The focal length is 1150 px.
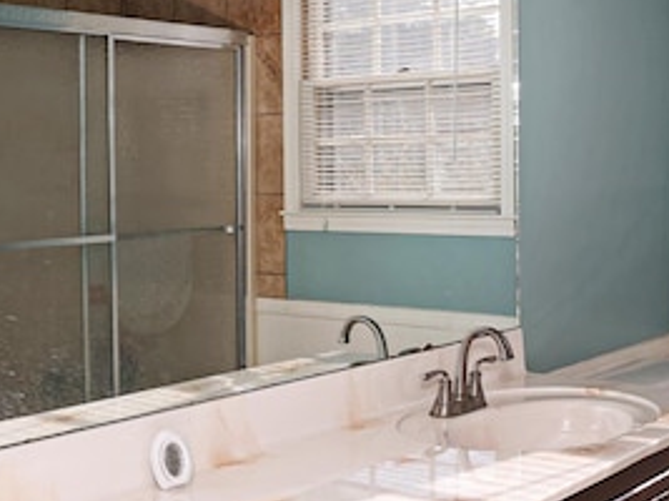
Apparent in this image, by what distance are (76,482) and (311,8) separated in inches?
40.0

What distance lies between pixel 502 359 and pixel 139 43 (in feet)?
3.92

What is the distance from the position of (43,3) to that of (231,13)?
418mm

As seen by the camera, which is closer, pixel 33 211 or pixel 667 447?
pixel 33 211

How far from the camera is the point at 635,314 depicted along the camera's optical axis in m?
3.41

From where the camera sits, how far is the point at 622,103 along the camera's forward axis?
3324 millimetres

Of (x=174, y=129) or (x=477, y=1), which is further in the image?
(x=477, y=1)

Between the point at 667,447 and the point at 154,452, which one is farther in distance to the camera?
the point at 667,447

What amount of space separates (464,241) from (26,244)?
1.21 metres

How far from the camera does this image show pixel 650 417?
7.86 ft

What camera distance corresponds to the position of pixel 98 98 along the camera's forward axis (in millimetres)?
1880

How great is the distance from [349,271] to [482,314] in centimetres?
52

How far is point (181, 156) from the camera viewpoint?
6.64ft

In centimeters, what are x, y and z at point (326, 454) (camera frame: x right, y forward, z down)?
(-1, 211, 37)

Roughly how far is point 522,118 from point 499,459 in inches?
42.8

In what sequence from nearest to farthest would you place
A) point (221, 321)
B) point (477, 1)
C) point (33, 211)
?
1. point (33, 211)
2. point (221, 321)
3. point (477, 1)

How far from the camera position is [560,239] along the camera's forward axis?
3055 mm

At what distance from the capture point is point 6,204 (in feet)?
5.73

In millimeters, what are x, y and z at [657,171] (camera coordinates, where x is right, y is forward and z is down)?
(1008, 3521, -246)

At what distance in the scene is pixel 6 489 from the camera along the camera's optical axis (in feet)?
5.70

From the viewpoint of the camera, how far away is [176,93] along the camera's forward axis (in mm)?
2024

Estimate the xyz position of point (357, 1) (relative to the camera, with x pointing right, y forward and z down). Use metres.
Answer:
(0.05, 2.40, -0.52)

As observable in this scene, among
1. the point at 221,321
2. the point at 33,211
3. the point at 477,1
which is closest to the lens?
the point at 33,211
